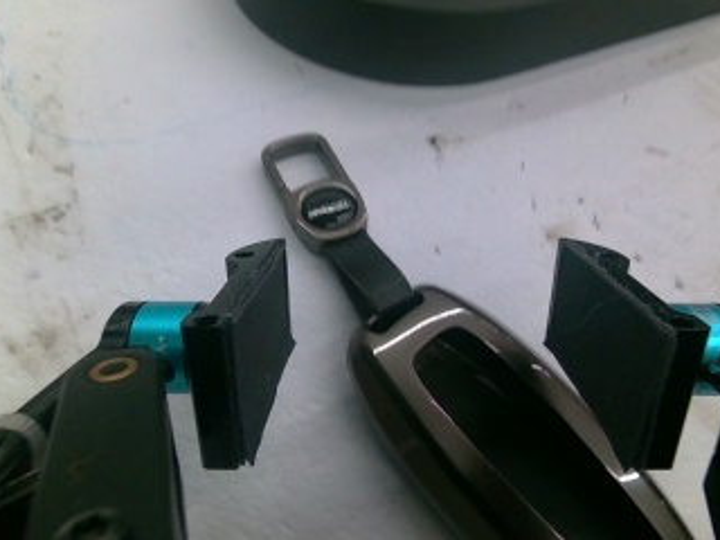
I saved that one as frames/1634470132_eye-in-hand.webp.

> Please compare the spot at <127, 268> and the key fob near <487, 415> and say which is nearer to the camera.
the key fob near <487, 415>
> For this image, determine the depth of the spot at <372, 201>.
15.1 cm
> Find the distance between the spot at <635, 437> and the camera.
7.4 cm
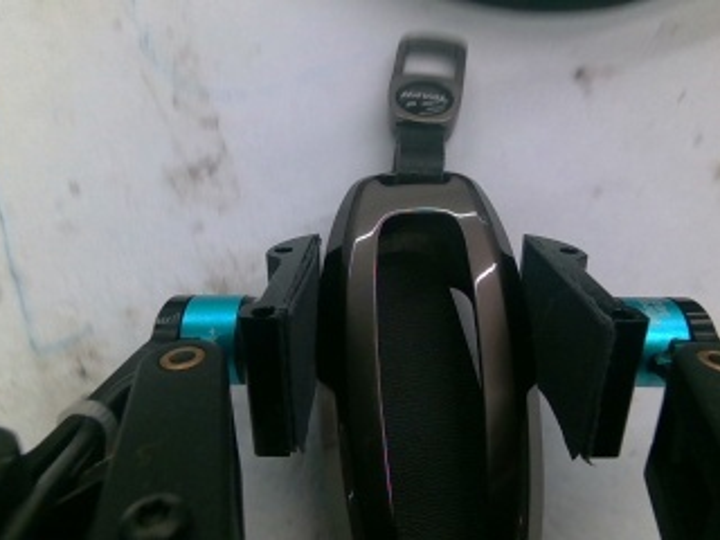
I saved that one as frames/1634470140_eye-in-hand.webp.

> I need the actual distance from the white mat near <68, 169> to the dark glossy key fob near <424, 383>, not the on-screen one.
11.8 cm
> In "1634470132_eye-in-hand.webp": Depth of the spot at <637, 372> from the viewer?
7.4 cm
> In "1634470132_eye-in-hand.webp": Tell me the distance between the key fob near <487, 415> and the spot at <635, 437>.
3.8 cm
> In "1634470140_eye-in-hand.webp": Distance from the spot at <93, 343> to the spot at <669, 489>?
12.0 cm
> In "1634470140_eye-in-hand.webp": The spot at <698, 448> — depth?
5.8 cm
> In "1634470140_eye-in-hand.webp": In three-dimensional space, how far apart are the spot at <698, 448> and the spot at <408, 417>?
4.5 cm
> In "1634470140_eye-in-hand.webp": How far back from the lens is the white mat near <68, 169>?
14.1 cm
